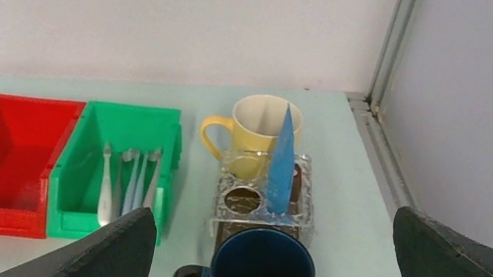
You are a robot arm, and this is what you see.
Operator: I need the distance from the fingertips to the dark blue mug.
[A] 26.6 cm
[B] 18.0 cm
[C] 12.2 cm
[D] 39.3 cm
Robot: A
